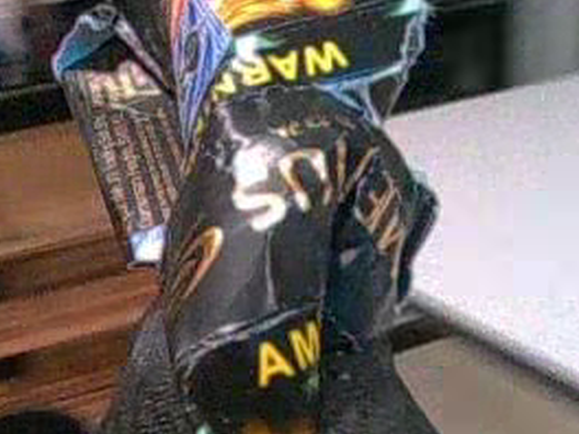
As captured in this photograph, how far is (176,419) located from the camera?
0.216 ft

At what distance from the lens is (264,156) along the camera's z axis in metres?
0.072

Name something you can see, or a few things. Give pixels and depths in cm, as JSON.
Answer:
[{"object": "crumpled foil wrapper", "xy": [262, 154], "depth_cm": 7.2}]

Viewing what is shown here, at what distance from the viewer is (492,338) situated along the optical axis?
51.8cm

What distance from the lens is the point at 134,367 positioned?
0.253ft

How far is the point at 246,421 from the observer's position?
0.065m

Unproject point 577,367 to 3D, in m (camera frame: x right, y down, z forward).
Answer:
(0.144, 0.077, 0.471)

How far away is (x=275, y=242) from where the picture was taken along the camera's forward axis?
0.066 meters

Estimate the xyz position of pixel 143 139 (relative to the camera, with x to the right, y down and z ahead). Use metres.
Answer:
(-0.024, -0.012, 0.143)

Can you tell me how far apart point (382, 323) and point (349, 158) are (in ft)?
0.049

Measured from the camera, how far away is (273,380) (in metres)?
0.065

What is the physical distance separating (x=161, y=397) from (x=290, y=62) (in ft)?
0.121

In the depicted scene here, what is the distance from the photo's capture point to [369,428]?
68 millimetres
